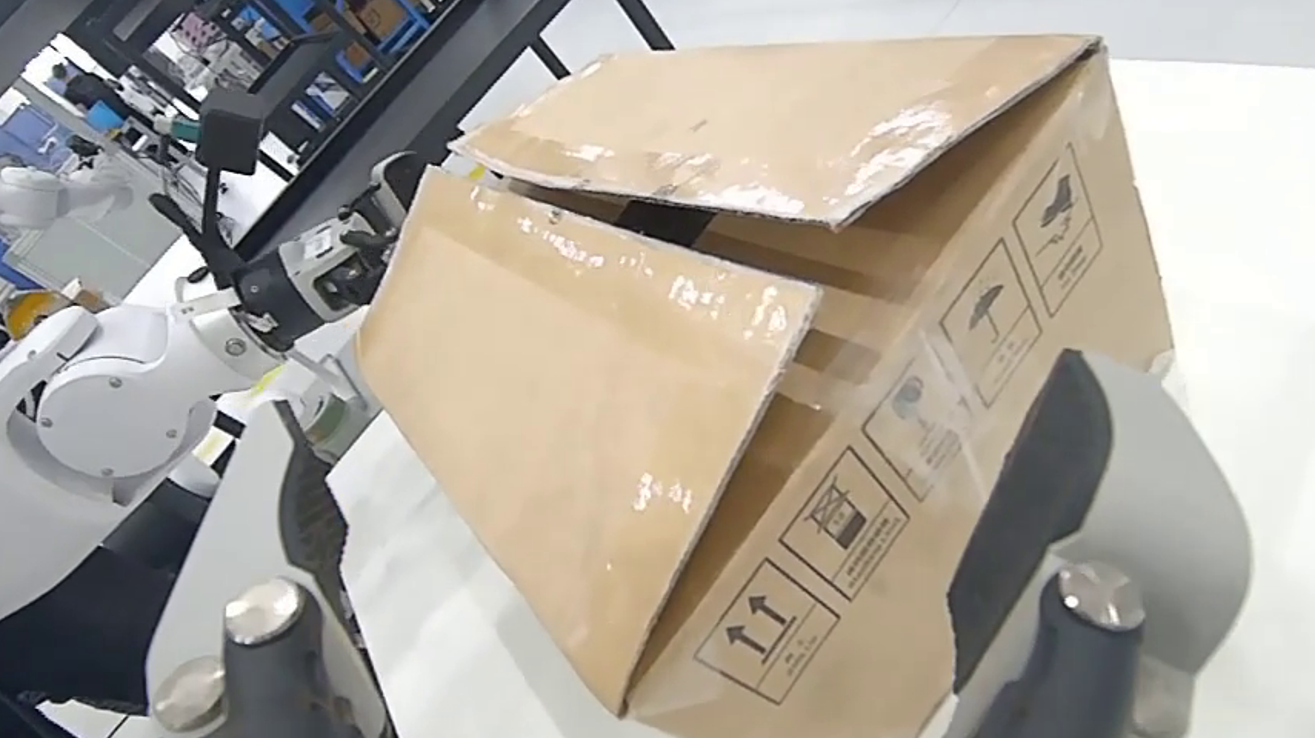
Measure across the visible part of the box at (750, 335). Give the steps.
Physical size ≈ 22.7 cm
Endpoints: (556, 639), (940, 40)
Size in pixels = √((940 − 556)² + (639 − 40)²) = 712 px
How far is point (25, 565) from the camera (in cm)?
41.1
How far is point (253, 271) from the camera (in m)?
0.455
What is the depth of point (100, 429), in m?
0.420
